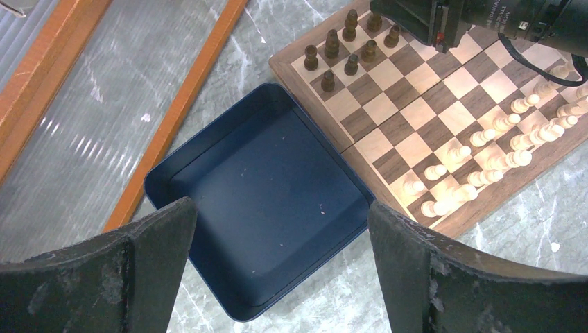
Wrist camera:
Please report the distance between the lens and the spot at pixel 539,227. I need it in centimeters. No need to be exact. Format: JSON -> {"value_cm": 33}
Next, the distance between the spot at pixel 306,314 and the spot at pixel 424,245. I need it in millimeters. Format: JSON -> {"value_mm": 283}
